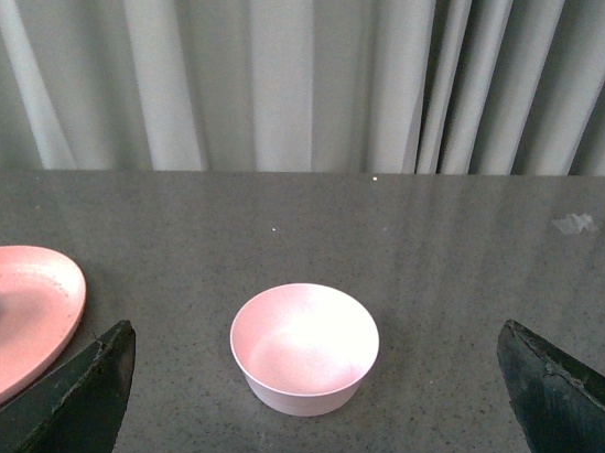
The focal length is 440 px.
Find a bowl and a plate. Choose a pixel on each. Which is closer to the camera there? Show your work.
Bowl: pixel (303, 338), depth ≈ 41.8 cm
Plate: pixel (33, 287), depth ≈ 47.5 cm
Depths: 41.8 < 47.5
Closer: bowl
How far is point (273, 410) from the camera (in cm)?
35.4
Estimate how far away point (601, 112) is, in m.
0.648
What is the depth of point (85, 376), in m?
0.078
